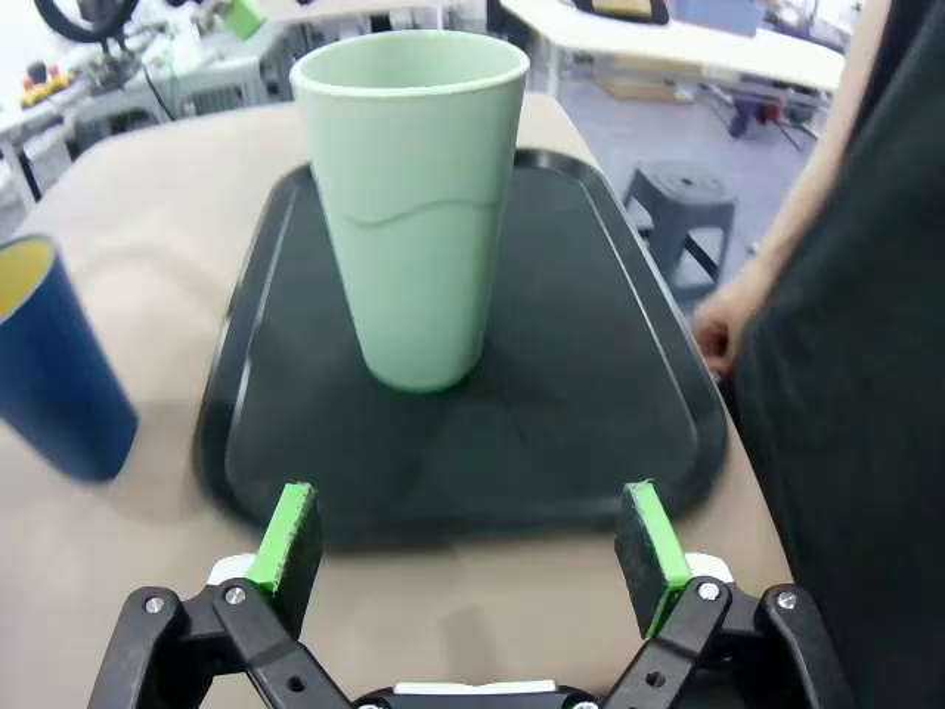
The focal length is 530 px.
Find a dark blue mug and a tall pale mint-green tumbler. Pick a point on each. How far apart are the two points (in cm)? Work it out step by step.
Dark blue mug: at (52, 377), depth ≈ 17.8 cm
Tall pale mint-green tumbler: at (411, 204), depth ≈ 18.2 cm
Difference in the image plane ≈ 17.0 cm
Depth difference = 18.2 - 17.8 = 0.4 cm
Straight-line distance = √(difference in the image plane² + depth difference²) = √(17.0² + 0.4²) = 17.0 cm
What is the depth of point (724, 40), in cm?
100.2
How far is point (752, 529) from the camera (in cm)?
22.8
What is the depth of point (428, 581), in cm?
21.2
